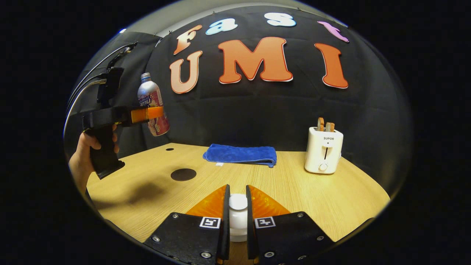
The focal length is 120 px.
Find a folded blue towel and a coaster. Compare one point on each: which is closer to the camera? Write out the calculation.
Folded blue towel: at (241, 154), depth: about 53.7 cm
Coaster: at (183, 174), depth: about 38.2 cm
Compare the depths: 38.2 < 53.7
Closer to the camera: coaster
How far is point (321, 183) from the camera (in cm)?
26.3
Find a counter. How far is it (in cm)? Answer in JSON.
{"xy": [294, 191], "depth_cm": 26.0}
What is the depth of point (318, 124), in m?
0.395
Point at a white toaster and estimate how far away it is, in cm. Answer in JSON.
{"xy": [323, 150], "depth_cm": 29.3}
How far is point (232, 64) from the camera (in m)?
0.498
